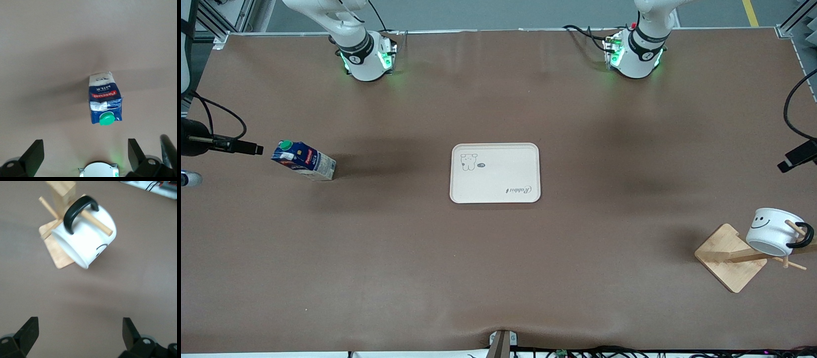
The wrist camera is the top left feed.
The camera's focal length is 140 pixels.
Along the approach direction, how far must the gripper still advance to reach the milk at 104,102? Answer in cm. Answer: 15.4 cm ahead.
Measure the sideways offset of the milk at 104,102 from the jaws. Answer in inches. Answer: Estimate: 1.3 in to the right.
